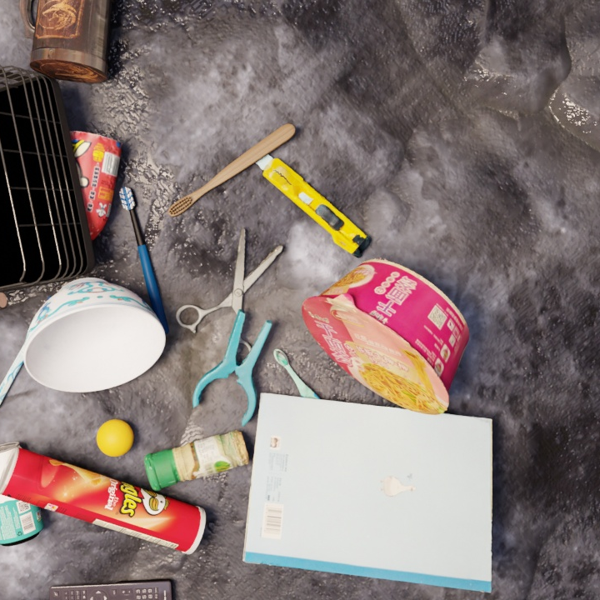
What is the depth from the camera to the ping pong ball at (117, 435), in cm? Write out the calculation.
Edges: (95, 437), (134, 437)
Real size parallel to the image plane: about 4.2 cm
Apparent size = 134 - 95 = 39 px
Focal length: about 760 px
Depth = focal length * real size / apparent size = 760 * 4.2 / 39 = 81.8 cm
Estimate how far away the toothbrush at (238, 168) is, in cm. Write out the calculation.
Edges: (168, 213), (295, 126)
Real size parallel to the image plane: about 16.8 cm
Apparent size = sqrt((295 - 168)^2 + (213 - 126)^2) = 154 px
Depth = focal length * real size / apparent size = 760 * 16.8 / 154 = 82.9 cm
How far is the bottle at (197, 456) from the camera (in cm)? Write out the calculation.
Edges: (146, 474), (246, 445)
Real size parallel to the image plane: about 11.4 cm
Apparent size = sqrt((246 - 146)^2 + (474 - 445)^2) = 104 px
Depth = focal length * real size / apparent size = 760 * 11.4 / 104 = 83.3 cm
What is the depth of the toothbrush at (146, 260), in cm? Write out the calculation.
Edges: (124, 186), (164, 331)
Real size parallel to the image plane: about 16.5 cm
Apparent size = sqrt((164 - 124)^2 + (331 - 186)^2) = 150 px
Depth = focal length * real size / apparent size = 760 * 16.5 / 150 = 83.6 cm
